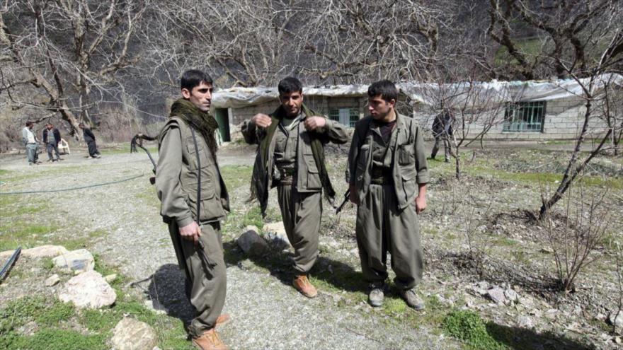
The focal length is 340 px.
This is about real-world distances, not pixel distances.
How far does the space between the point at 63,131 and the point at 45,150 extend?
367cm

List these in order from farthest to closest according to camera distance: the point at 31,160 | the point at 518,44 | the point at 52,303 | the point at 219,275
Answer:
the point at 518,44 → the point at 31,160 → the point at 52,303 → the point at 219,275

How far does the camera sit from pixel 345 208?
18.3ft

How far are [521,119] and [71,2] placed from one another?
19837 millimetres

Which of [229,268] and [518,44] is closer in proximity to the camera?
[229,268]

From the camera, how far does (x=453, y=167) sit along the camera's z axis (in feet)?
29.0

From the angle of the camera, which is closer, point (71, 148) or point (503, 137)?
point (503, 137)

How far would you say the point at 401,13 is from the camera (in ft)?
38.3

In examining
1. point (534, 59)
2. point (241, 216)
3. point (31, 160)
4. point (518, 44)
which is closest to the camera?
point (241, 216)

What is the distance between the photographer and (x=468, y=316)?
102 inches

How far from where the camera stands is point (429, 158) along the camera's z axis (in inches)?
406

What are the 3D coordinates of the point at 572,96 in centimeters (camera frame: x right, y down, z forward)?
(983, -296, 1271)

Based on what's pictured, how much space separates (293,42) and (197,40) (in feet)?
16.1

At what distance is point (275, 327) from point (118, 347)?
1111 millimetres

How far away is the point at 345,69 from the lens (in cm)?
1380

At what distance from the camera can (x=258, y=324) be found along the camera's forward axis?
2744 millimetres

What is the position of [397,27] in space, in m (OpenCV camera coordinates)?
(2.85, -4.91, 11.19)

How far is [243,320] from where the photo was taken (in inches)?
110

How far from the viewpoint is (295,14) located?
1465 centimetres

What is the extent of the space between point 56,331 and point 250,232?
204 cm

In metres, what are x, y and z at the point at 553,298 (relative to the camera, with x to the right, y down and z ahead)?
(2.08, 1.06, 2.90)

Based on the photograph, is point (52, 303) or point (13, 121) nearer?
point (52, 303)

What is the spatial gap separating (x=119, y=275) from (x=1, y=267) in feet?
3.75
